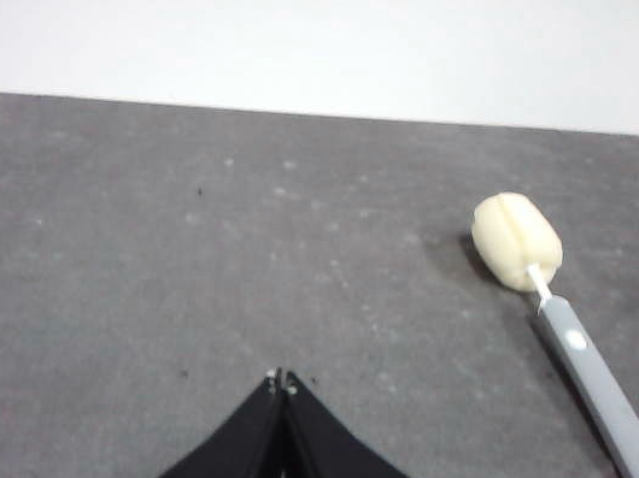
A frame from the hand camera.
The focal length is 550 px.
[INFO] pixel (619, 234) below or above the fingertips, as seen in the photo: Above.
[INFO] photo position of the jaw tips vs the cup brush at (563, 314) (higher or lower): Lower.
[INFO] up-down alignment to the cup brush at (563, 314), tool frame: Down 71 millimetres.
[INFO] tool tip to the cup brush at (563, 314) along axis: 204 millimetres.
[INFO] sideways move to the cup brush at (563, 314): Right 179 millimetres.
